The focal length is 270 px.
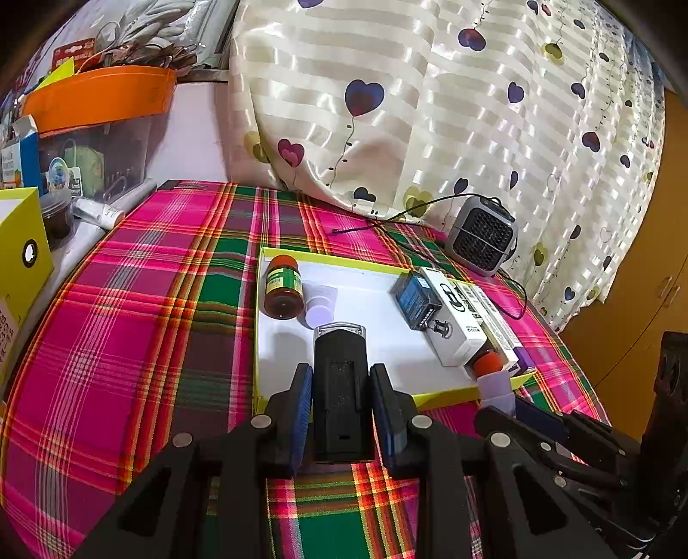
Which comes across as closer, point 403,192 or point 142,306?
point 142,306

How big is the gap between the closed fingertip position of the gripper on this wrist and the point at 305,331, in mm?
88

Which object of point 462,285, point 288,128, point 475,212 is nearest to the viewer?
point 462,285

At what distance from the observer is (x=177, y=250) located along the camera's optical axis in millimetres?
240

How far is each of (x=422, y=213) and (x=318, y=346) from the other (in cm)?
50.6

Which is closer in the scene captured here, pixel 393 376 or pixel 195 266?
pixel 393 376

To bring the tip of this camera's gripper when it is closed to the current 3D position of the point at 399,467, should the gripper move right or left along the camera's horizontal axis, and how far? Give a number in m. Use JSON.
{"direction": "right", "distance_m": 0.017}

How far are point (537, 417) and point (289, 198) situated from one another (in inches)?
18.21

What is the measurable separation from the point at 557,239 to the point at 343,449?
2.776 feet

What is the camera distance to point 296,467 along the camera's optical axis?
6.8 centimetres

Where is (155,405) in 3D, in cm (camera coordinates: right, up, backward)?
(-11.6, -6.5, -12.6)

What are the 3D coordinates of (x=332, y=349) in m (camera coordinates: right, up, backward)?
(-0.004, -0.022, -0.118)

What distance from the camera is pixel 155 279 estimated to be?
200 millimetres

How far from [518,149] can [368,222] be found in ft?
1.376

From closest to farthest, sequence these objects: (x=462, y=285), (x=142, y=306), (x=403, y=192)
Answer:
(x=142, y=306) < (x=462, y=285) < (x=403, y=192)

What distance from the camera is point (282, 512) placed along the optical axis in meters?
0.108

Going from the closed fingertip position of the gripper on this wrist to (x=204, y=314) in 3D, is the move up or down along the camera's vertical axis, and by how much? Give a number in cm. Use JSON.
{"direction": "up", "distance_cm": 2.5}

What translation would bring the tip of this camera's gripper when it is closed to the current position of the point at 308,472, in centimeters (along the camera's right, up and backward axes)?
(-1.9, -6.6, -0.1)

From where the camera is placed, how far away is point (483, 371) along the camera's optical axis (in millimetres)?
219

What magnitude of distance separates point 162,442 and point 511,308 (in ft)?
1.657

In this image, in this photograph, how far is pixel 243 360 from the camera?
17.7 cm

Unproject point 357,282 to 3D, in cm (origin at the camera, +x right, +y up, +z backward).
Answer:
(1.8, 2.0, -27.6)

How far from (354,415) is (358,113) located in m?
0.395

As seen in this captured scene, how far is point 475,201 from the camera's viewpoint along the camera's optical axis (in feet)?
1.319

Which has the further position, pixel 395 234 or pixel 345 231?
pixel 395 234

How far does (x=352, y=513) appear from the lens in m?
0.117

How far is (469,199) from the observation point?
1.350ft
